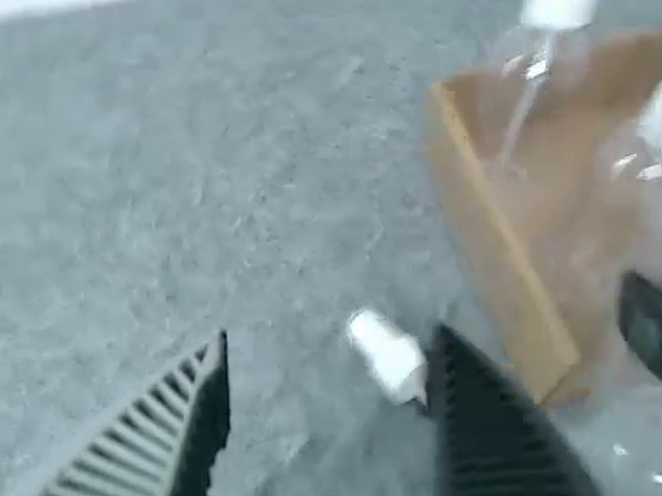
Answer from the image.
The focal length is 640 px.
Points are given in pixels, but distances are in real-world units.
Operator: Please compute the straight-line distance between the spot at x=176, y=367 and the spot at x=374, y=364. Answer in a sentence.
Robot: It's about 16.1 cm.
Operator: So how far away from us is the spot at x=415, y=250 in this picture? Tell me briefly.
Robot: Roughly 30.3 cm.
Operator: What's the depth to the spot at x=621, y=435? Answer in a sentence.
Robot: Its depth is about 26.5 cm.
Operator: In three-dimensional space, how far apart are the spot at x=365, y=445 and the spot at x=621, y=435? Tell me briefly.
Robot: Around 10.1 cm.
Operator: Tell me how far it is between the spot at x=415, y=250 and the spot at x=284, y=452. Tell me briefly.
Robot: Roughly 11.0 cm.
